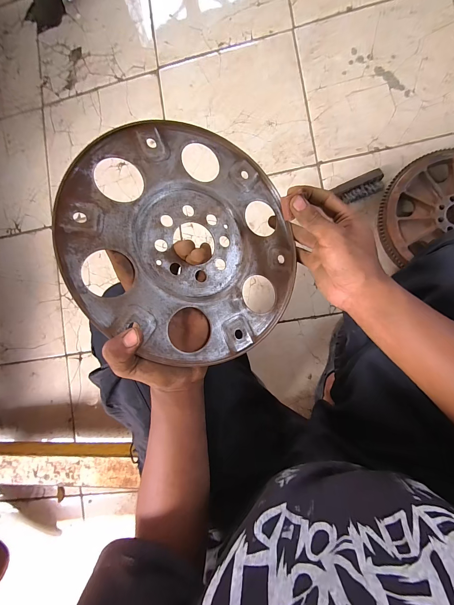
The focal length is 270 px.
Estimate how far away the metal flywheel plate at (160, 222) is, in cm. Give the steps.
Edges: (174, 121), (174, 365)
True size ≈ 27.7 cm
Apparent size = 365 - 121 = 244 px
Distance from the camera = focal length · true size / apparent size = 270 · 27.7 / 244 = 30.7 cm
